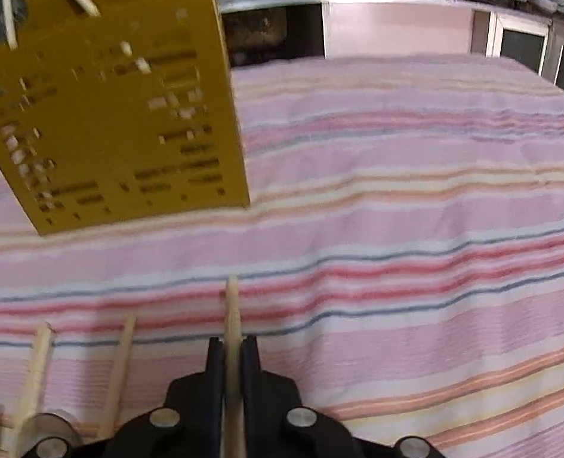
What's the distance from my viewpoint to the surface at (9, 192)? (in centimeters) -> Close to 25.1 cm.
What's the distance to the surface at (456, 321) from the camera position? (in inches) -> The depth is 6.0 in.
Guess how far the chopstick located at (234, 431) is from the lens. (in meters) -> Around 0.103 m.
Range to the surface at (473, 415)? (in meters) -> I'd say 0.121 m.
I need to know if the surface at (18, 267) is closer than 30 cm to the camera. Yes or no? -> yes
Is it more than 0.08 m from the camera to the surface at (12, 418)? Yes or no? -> yes
